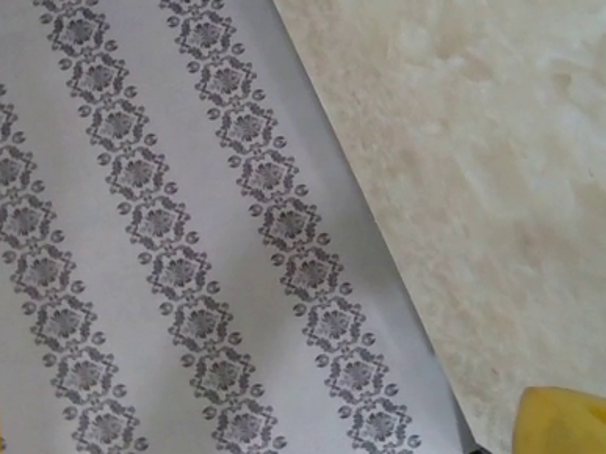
The 3D distance between the point at <96, 365> and the point at <584, 185> comes to 53.6 centimetres.
Along the optical axis, the point at <96, 365> is offset behind the point at <584, 185> by 37.8 centimetres.
The distance between the lens and the point at <414, 437> is 69.0 centimetres.
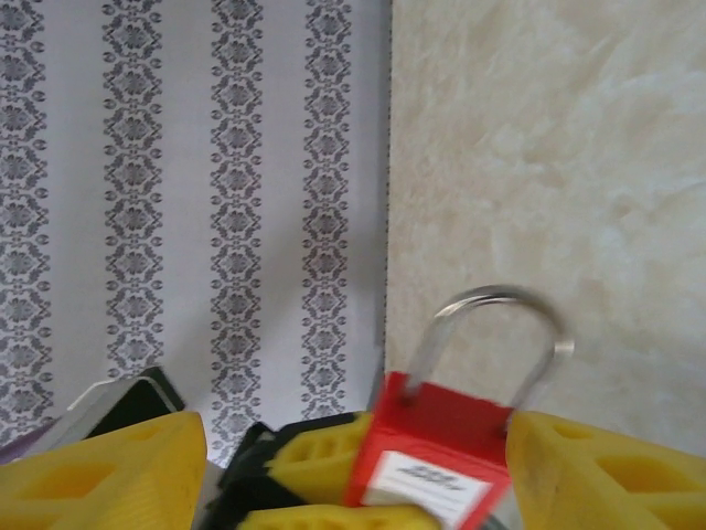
The 3D distance between the point at <18, 155> and the point at <56, 159> comes to 4.1 centimetres.
Along the optical axis, the point at <56, 159> is offset behind the point at <217, 505> by 38.6 centimetres.
The distance between the lens and the point at <135, 176> is 58.0 centimetres.
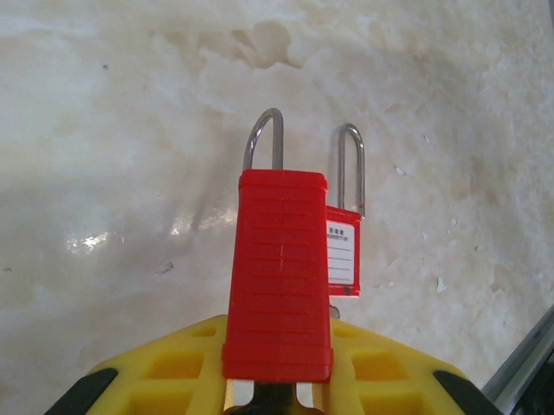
The 3D distance between the point at <124, 261> and the point at <351, 97> comes to 17.0 centimetres.
Along the optical axis, the point at <552, 255> is offset behind the point at <378, 120> by 19.0 centimetres.
The distance between the lens and the point at <240, 80> is 17.1 centimetres.
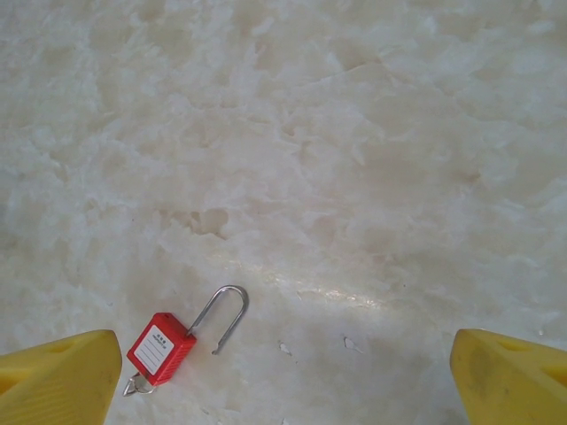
The 3D distance between the point at <454, 168> and the point at <176, 395> comes to 29.1 centimetres.
Along the optical axis, the point at <430, 351> is offset behind the point at <546, 408> by 18.0 centimetres.
The distance between the lens and the point at <316, 84> is 31.7 centimetres.
